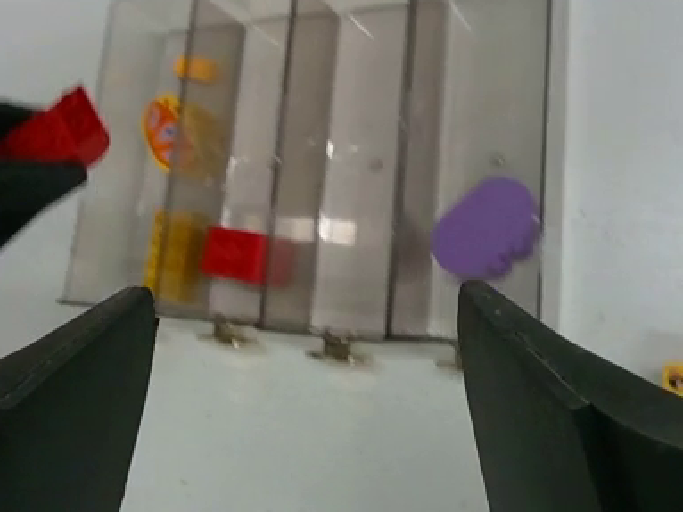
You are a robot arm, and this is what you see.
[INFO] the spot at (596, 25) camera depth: 41 cm
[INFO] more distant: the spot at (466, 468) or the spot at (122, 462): The spot at (466, 468)
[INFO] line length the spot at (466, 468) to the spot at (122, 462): 31 cm
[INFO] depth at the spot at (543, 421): 9 cm
